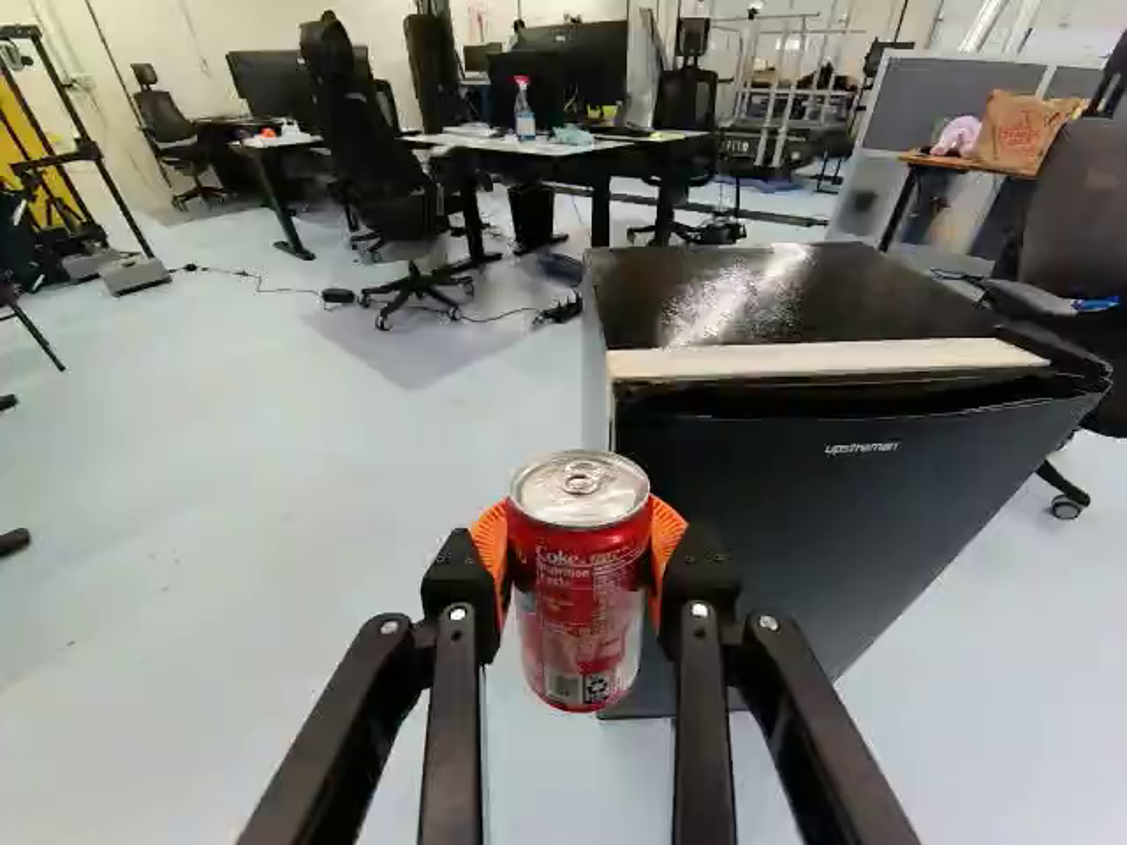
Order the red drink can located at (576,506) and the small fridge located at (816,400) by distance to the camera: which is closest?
The red drink can
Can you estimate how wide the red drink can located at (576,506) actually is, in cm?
4.6 cm
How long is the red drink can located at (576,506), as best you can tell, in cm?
10.7 cm
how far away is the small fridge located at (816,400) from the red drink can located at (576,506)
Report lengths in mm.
326 mm
